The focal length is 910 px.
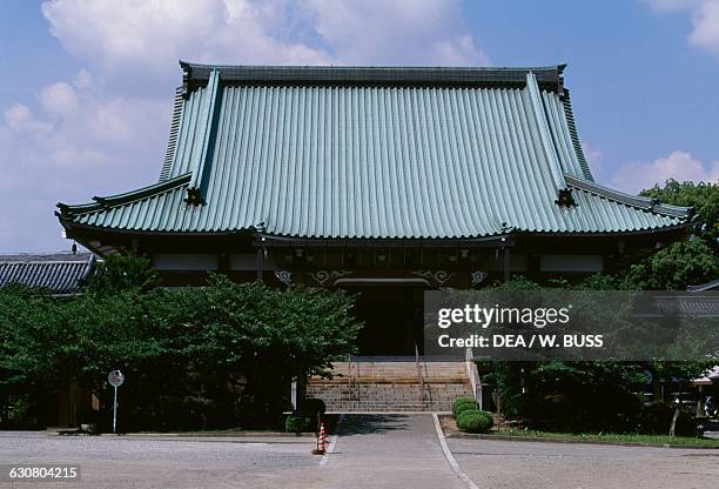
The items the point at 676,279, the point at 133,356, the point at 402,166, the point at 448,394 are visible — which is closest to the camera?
the point at 133,356

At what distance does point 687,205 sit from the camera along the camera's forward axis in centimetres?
4978

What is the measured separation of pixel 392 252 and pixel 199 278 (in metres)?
6.40

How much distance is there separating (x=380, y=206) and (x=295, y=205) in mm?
2887

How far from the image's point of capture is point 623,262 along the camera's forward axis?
31.0 m

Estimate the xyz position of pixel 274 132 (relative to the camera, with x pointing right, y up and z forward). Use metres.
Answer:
(-3.28, 4.32, 35.16)

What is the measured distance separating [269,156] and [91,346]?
1336cm

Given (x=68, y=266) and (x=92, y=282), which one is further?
(x=68, y=266)

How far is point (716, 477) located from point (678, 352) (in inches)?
315

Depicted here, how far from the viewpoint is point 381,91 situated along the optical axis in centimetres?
3716

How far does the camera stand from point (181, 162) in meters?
33.4

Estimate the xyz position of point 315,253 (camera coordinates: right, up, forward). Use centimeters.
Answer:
(-144, -29, 2994)

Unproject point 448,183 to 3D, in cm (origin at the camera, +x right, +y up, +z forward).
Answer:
(315, 215, 3247)

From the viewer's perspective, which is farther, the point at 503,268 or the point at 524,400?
the point at 503,268

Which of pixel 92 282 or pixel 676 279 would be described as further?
pixel 676 279

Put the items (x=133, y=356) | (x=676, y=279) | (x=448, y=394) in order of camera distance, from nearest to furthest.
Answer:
(x=133, y=356) < (x=448, y=394) < (x=676, y=279)

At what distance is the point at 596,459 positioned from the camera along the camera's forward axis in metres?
18.2

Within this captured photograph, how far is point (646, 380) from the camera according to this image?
2356cm

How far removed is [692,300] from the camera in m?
35.4

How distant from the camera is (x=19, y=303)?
24.1m

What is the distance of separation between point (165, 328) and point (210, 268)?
732cm

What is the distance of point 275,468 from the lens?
15742mm

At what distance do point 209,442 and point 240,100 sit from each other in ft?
63.5
